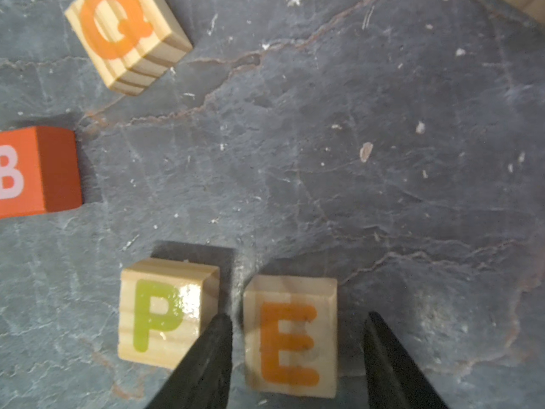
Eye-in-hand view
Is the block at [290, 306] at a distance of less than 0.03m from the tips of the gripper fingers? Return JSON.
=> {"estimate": true}
